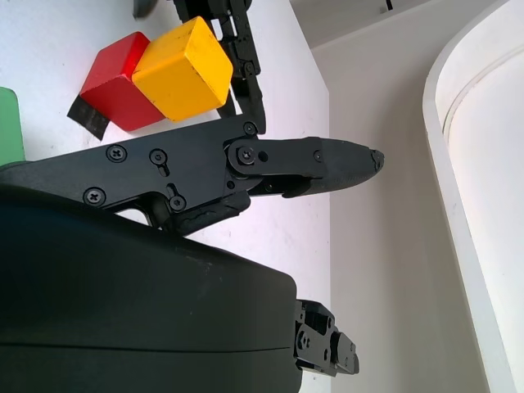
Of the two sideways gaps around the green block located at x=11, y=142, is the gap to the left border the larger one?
No
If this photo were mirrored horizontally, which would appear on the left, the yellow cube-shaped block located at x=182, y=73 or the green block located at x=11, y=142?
The yellow cube-shaped block
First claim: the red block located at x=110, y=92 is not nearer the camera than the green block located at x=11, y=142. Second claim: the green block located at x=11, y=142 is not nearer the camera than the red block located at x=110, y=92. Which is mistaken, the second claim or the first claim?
The second claim
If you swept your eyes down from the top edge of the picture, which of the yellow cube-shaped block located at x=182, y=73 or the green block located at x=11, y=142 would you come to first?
The yellow cube-shaped block
